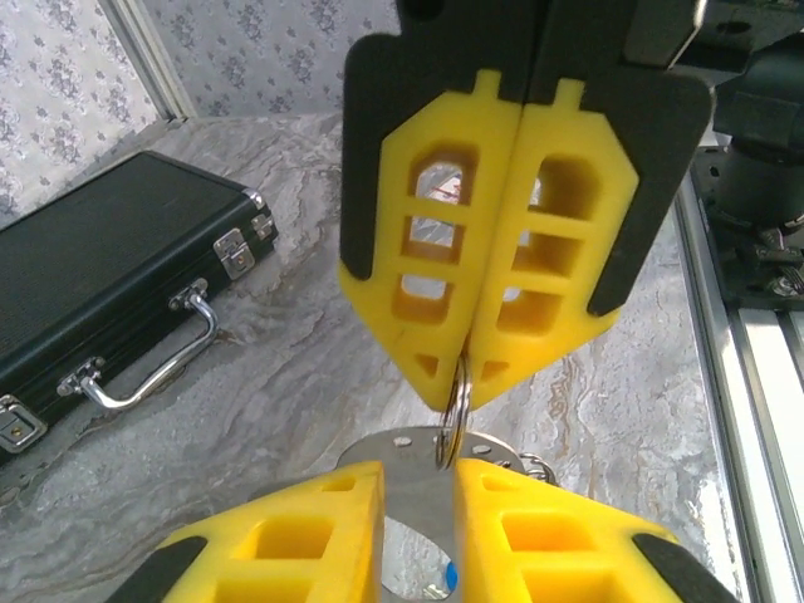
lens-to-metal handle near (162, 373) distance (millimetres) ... 367
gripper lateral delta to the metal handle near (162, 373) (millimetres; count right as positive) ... -188
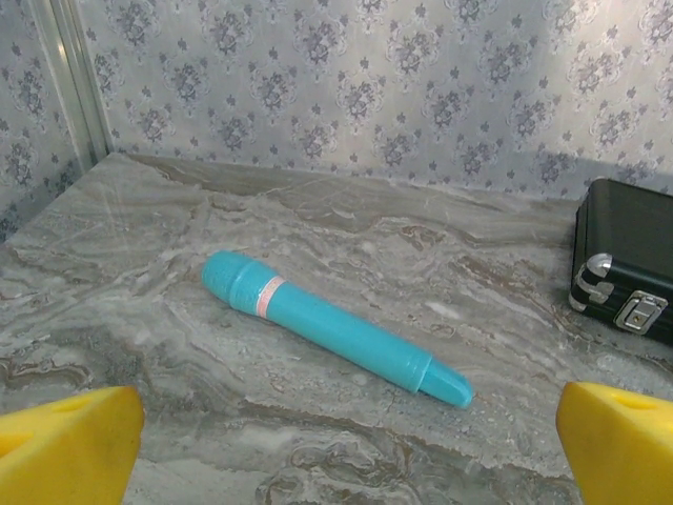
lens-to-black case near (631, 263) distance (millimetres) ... 356
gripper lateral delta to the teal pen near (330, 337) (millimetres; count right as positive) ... -12
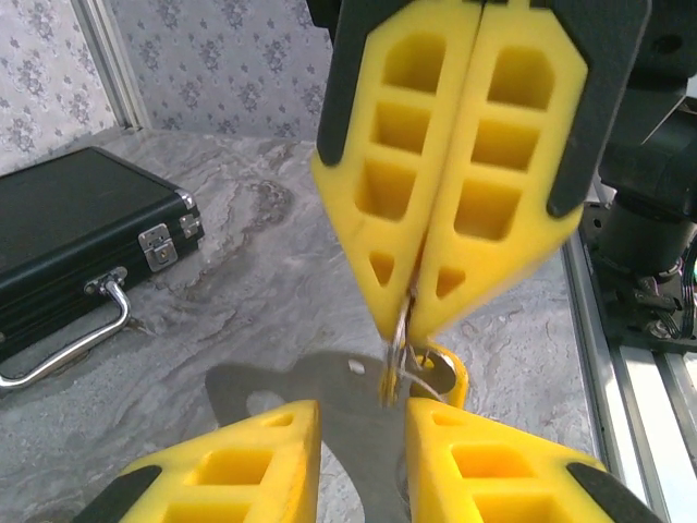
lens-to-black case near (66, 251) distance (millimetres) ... 329
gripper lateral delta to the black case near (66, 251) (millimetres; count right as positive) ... -227
